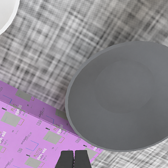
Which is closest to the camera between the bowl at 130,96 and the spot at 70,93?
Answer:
The spot at 70,93.
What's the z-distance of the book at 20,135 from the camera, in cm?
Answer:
~23.4 centimetres.
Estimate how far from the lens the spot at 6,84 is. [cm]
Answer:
~23.7 centimetres.
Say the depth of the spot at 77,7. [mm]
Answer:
~198 millimetres.
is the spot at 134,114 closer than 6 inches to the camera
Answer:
No.
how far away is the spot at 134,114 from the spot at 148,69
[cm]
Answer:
~6.4 centimetres.
